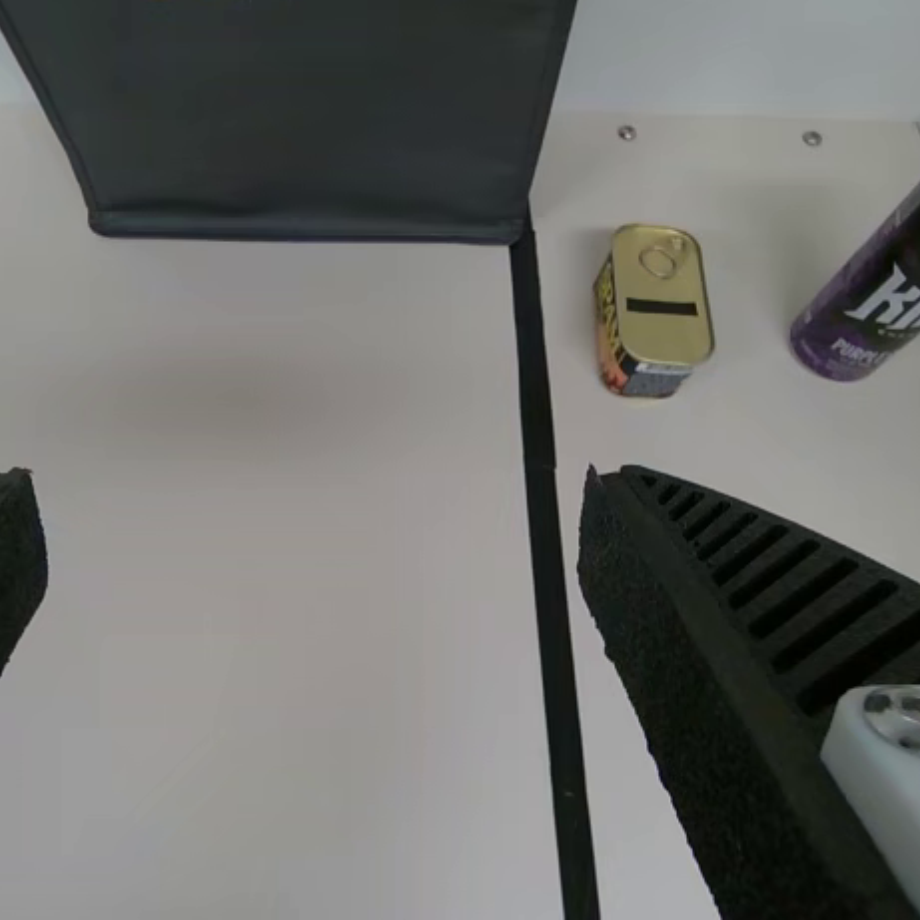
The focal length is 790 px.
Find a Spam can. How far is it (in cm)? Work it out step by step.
Location: (649, 290)
Endpoints: (649, 225), (659, 397)
Apparent size = √((659 − 649)² + (397 − 225)²) = 172 px
Actual size ≈ 11.0 cm
Depth = focal length × actual size ÷ apparent size = 790 × 11.0 ÷ 172 = 50.5 cm
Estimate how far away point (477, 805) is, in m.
0.396
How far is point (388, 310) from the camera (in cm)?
52.0
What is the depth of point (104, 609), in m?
0.434
